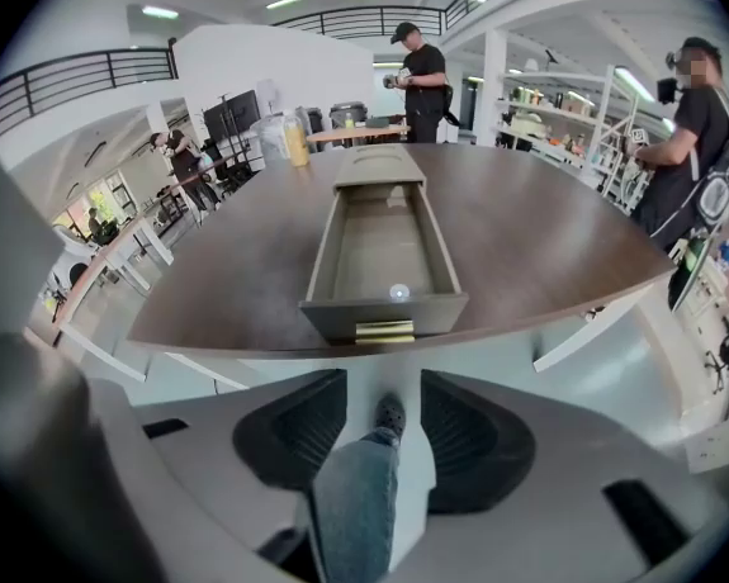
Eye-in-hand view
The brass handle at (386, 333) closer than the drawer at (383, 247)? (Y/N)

Y

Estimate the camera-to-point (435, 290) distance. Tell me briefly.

Its depth is about 17.0 cm.

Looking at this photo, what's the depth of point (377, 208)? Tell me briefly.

Looks like 27.4 cm.

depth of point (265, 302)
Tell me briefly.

It's about 20.1 cm away.

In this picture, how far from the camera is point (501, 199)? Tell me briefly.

Roughly 29.2 cm.

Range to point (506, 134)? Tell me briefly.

224.8 cm, roughly.

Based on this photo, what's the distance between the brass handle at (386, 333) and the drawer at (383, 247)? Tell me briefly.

It's about 11.8 cm.

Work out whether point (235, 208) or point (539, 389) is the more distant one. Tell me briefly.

Farther: point (539, 389)

